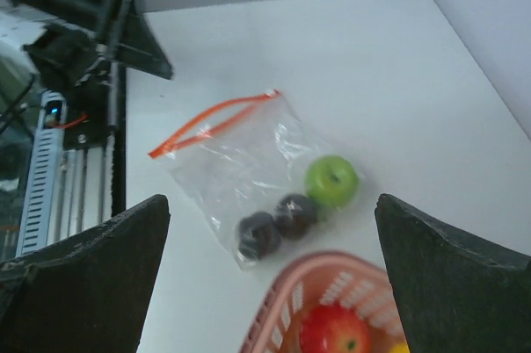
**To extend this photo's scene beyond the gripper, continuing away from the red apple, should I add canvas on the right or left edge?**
Left

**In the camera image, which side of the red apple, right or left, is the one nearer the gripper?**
Left

